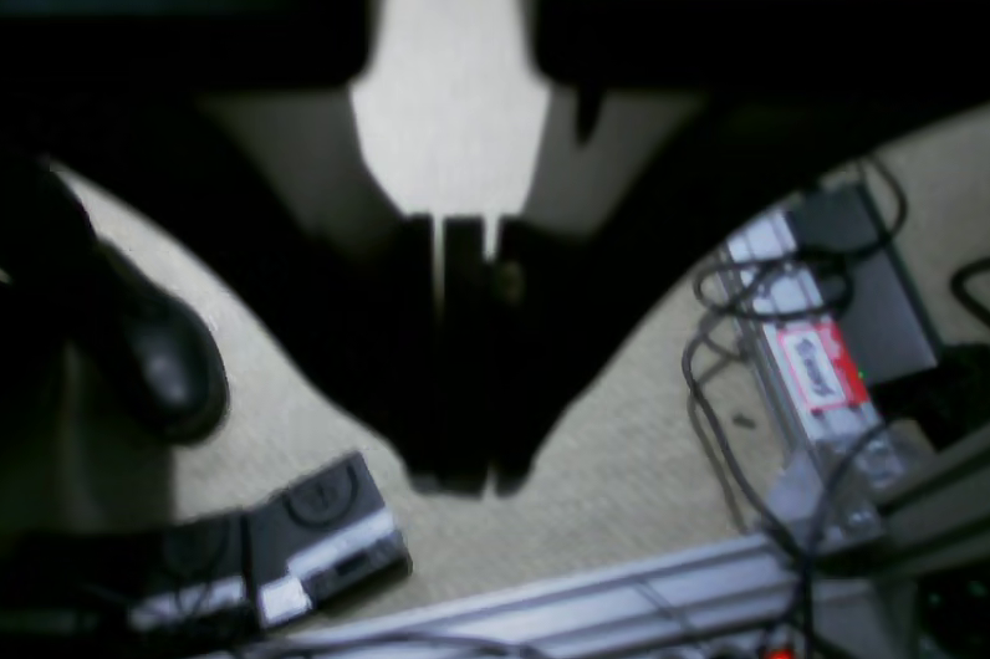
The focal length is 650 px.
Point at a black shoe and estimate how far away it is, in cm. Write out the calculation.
Location: (141, 332)
Endpoints: (86, 285), (220, 419)
Apparent size = √((220 - 86)² + (419 - 285)²) = 190 px
True size ≈ 19.1 cm
Depth = focal length · true size / apparent size = 650 · 19.1 / 190 = 65.3 cm
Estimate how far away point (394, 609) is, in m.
0.571
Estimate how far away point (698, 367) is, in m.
0.636
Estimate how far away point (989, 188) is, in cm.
68.5
